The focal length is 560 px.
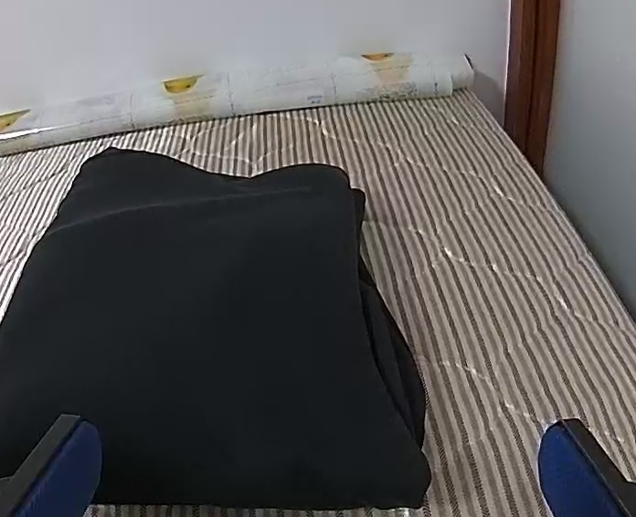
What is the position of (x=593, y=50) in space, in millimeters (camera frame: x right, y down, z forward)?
(262, -199, 465)

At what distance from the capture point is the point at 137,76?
631 mm

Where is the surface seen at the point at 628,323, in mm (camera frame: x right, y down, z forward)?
(199, 41, 321)

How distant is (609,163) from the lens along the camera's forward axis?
0.48 metres

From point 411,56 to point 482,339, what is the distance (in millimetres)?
411

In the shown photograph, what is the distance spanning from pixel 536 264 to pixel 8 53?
645mm

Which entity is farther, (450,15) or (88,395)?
(450,15)

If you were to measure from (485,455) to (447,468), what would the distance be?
21 mm

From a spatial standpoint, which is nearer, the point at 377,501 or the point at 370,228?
the point at 377,501

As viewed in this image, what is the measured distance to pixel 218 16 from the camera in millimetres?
583

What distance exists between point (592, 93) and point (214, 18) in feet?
1.35

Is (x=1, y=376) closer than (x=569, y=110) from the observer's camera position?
Yes

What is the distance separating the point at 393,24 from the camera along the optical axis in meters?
0.59

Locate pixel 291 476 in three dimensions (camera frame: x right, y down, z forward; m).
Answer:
(-0.011, 0.095, 0.232)

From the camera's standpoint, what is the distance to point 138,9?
572 millimetres

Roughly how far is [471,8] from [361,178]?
0.26 meters

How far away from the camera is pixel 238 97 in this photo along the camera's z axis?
654mm

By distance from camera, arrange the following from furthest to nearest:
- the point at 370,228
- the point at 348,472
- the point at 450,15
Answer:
1. the point at 450,15
2. the point at 370,228
3. the point at 348,472

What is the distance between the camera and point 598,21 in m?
0.44

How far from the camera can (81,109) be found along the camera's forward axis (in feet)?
2.15

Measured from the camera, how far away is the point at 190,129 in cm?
64.9

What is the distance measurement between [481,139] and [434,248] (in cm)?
19.2

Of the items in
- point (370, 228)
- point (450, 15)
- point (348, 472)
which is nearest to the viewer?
point (348, 472)
